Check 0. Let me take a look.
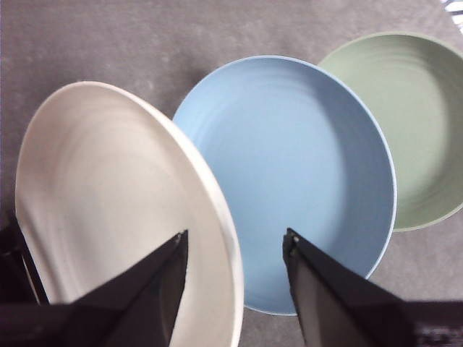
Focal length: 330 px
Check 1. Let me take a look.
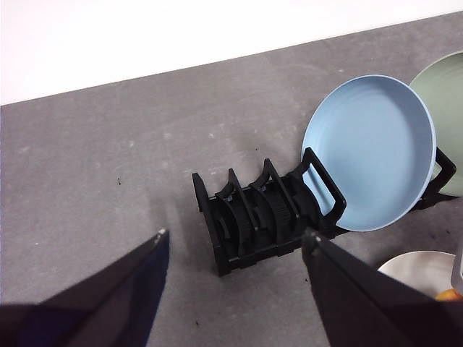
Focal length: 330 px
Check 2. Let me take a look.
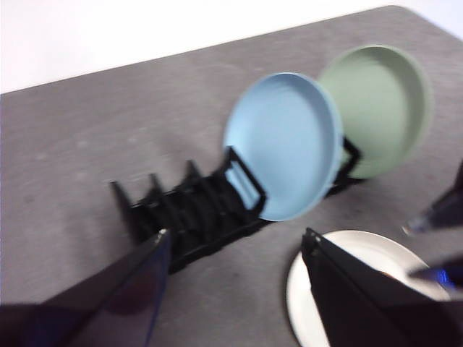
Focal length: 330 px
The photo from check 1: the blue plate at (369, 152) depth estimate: 44.1 cm.
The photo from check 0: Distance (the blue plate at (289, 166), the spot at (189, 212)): 12.6 cm.
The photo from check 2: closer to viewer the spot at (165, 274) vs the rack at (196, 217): The spot at (165, 274).
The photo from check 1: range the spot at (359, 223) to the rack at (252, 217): 14.2 cm.
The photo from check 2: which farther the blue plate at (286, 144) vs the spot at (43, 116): The spot at (43, 116).
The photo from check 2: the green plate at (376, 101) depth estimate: 50.6 cm.
